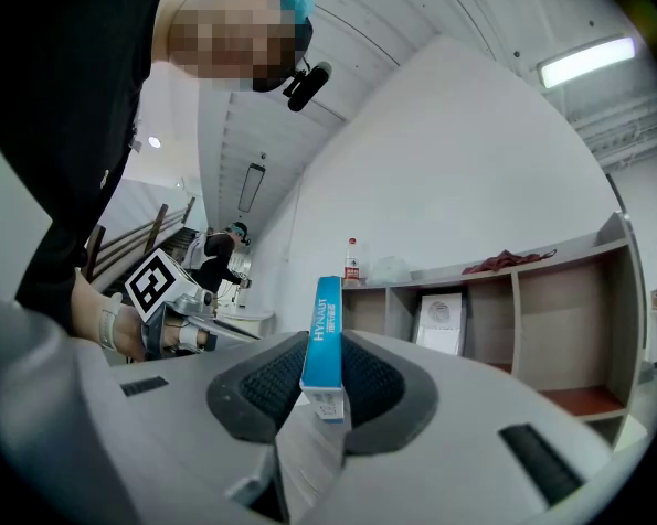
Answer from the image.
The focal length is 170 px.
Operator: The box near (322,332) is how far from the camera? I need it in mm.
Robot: 110
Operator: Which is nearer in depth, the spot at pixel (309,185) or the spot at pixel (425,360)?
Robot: spot at pixel (425,360)
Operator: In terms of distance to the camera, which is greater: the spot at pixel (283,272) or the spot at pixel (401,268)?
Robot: spot at pixel (283,272)
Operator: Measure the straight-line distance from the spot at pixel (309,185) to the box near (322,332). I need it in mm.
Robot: 1942
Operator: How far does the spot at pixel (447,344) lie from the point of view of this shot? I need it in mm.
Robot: 375
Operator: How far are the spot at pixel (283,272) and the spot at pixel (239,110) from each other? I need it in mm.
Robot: 2056
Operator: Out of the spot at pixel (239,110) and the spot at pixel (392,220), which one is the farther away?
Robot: spot at pixel (239,110)
